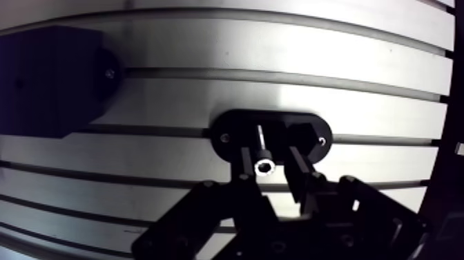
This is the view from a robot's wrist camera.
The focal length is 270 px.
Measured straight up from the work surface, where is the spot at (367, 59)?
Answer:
About 0.000m.
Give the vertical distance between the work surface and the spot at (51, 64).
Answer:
About 0.070m.
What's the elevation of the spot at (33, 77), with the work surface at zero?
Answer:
About 0.070m.
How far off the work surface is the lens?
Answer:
About 0.215m.
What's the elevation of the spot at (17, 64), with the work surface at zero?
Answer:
About 0.070m.
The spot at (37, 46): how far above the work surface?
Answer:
About 0.070m.
